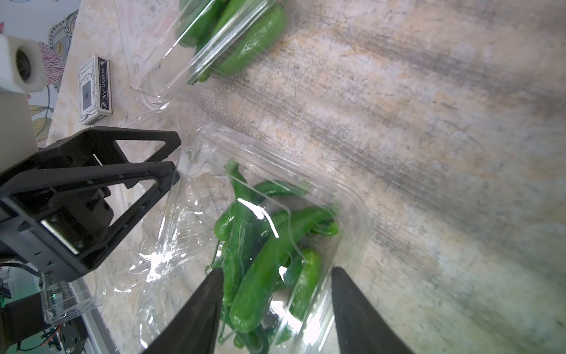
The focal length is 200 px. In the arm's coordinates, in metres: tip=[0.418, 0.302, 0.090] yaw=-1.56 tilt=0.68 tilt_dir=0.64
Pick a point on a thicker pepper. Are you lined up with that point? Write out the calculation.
Thicker pepper: at (250, 304)
Going straight down, the gripper lands at: (306, 253)
Offset right in the image ≈ -0.031 m
Offset up in the image ≈ -0.029 m
Image right, in the arm's axes = (cos(yaw), sin(yaw)) = (cos(-1.56), sin(-1.56)) = (0.011, -1.000)
Image up, in the arm's axes = (-sin(yaw), cos(yaw)) = (1.000, 0.011)
Move = offset right · image right + offset up · image up = -0.031 · (0.011, -1.000) + (-0.029) · (1.000, 0.011) = (-0.029, 0.031) m
Goal = tip + move = (0.418, 0.302) + (-0.029, 0.031) = (0.389, 0.333) m
Length of the move = √((-0.029)² + 0.031²) = 0.042 m
Lined up (within 0.02 m)? 0.042 ≥ 0.02, so no
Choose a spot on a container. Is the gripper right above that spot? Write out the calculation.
Container: at (201, 196)
Going straight down, the gripper lands at: (306, 253)
Offset right in the image ≈ -0.132 m
Offset up in the image ≈ 0.031 m
Image right, in the arm's axes = (cos(yaw), sin(yaw)) = (cos(-1.56), sin(-1.56)) = (0.011, -1.000)
Image up, in the arm's axes = (-sin(yaw), cos(yaw)) = (1.000, 0.011)
Move = offset right · image right + offset up · image up = -0.132 · (0.011, -1.000) + 0.031 · (1.000, 0.011) = (0.030, 0.132) m
Goal = tip + move = (0.418, 0.302) + (0.030, 0.132) = (0.448, 0.434) m
Length of the move = √(0.030² + 0.132²) = 0.135 m
Lined up (within 0.02 m)? 0.135 ≥ 0.02, so no
